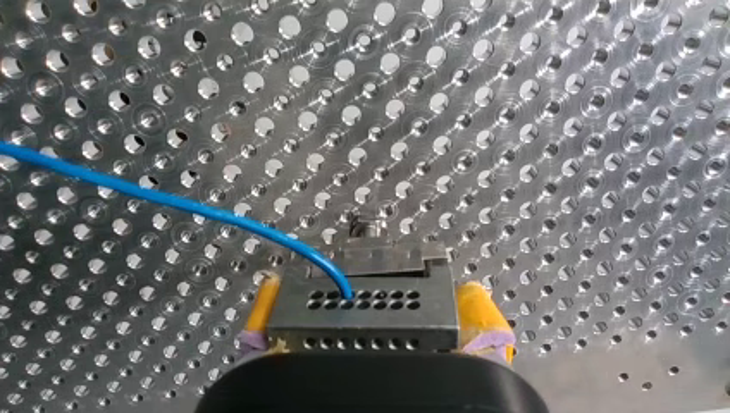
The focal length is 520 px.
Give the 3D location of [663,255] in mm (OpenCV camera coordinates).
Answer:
(158, 18, 277)

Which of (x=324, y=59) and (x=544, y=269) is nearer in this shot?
(x=324, y=59)

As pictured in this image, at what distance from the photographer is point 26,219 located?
256 millimetres

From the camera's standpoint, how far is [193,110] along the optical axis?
236 mm

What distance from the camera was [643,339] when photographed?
301 mm

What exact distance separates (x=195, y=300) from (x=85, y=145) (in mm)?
94

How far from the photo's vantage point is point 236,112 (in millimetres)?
238

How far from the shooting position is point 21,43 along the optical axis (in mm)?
220

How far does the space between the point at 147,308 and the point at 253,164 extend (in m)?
0.104

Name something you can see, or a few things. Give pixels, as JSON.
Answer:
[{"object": "connector", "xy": [360, 302]}]

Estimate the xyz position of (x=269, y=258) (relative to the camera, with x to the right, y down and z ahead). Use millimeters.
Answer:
(-51, 20, 269)

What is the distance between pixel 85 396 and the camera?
306 millimetres

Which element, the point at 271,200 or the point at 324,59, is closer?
the point at 324,59

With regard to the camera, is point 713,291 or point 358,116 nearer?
point 358,116

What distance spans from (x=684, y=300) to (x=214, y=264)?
0.845ft

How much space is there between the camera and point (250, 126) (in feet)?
0.791

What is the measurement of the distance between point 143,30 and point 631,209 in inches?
9.56

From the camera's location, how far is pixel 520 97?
23.8 cm
